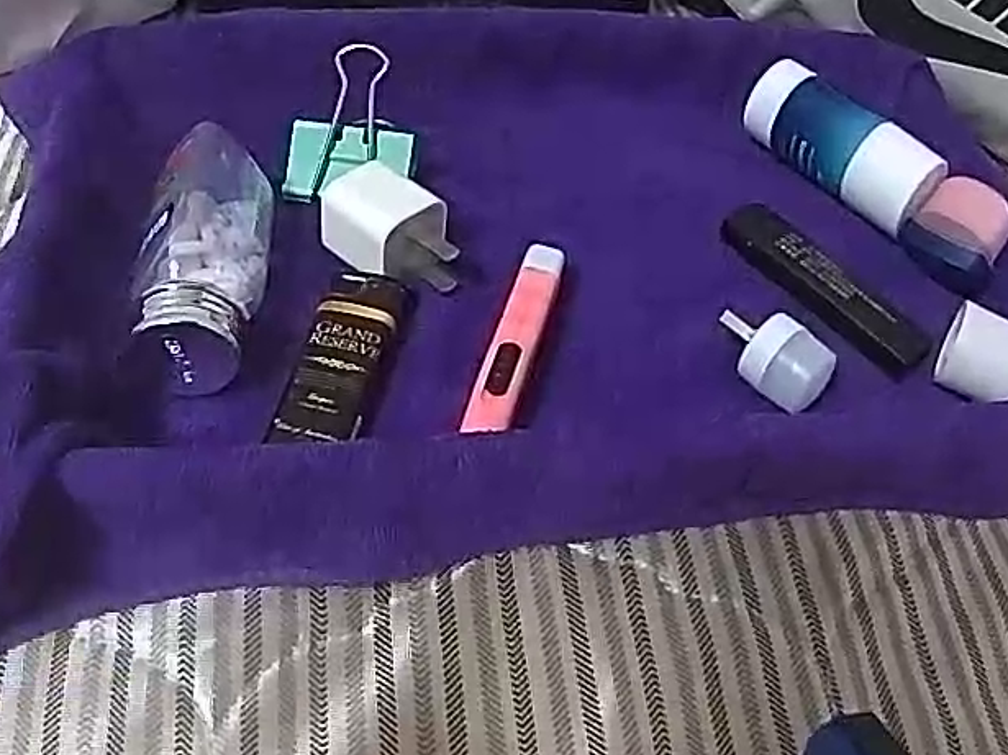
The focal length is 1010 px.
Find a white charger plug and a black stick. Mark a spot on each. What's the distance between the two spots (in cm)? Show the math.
White charger plug: pixel (384, 223), depth ≈ 28.7 cm
Black stick: pixel (826, 289), depth ≈ 29.7 cm
Gap across the image ≈ 14.2 cm
Depth gap = 29.7 − 28.7 = 1.0 cm
Straight-line distance = √(gap across the image² + depth gap²) = √(14.2² + 1.0²) = 14.2 cm
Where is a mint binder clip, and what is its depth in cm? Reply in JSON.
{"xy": [343, 149], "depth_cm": 32.5}
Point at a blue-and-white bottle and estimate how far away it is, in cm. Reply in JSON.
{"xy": [851, 149], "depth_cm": 32.1}
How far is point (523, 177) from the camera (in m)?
0.343
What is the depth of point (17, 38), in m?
0.365
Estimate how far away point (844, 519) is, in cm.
26.0
